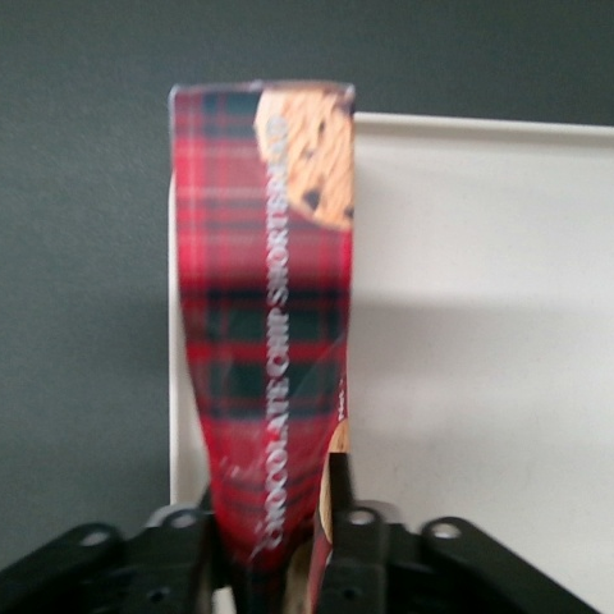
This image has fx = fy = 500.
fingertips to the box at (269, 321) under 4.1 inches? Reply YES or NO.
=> YES.
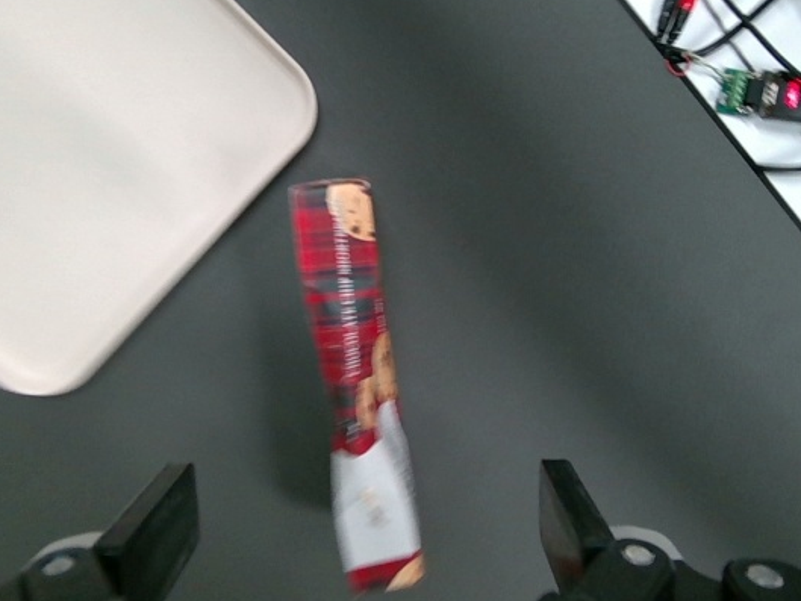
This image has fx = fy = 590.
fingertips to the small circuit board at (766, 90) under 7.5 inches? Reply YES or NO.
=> NO.
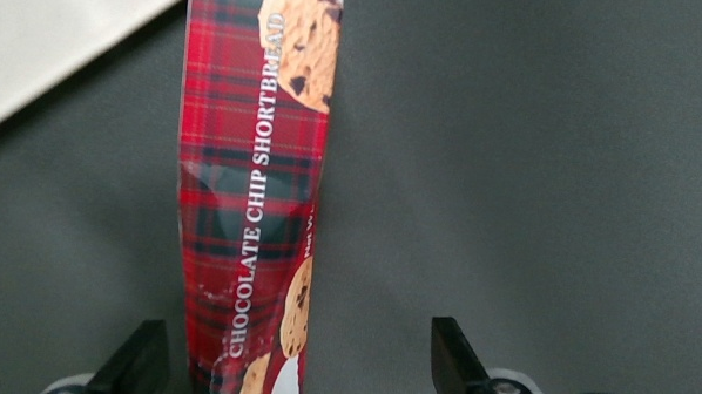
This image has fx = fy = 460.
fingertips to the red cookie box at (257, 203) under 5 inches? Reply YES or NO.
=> YES.
